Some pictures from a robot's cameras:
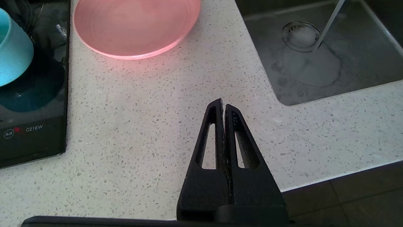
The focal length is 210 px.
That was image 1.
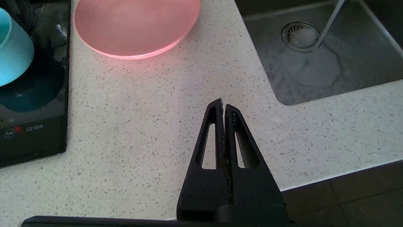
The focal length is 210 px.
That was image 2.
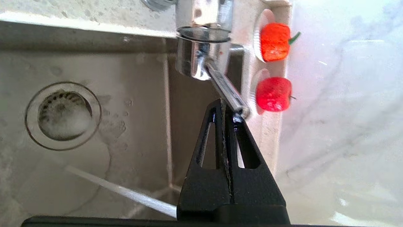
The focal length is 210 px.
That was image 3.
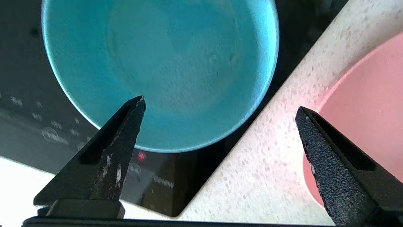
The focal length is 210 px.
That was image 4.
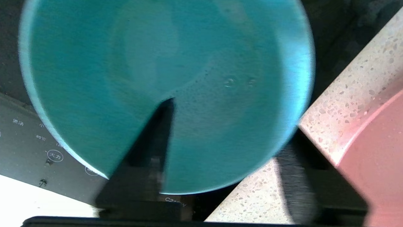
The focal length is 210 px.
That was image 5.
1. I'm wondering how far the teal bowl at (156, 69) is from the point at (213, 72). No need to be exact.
4cm
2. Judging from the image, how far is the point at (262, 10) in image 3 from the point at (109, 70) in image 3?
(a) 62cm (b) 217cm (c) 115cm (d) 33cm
d
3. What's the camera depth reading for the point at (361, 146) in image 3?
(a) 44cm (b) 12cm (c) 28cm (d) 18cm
a
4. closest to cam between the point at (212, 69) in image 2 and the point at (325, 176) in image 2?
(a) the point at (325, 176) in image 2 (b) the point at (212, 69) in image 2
a
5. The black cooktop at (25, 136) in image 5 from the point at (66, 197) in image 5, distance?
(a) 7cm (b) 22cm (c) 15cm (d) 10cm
a
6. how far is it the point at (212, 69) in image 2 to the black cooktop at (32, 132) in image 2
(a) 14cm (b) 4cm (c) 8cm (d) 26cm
d
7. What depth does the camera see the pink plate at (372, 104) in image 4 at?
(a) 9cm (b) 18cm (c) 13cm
b
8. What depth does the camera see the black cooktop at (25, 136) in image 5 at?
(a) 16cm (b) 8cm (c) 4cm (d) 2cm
a
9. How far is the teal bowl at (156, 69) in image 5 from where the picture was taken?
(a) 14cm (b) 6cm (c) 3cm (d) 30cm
a
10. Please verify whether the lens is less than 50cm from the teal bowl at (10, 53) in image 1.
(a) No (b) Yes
b
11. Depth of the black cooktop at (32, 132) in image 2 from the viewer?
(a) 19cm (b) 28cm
b
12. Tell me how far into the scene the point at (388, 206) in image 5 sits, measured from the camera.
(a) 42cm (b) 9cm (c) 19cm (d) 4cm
c
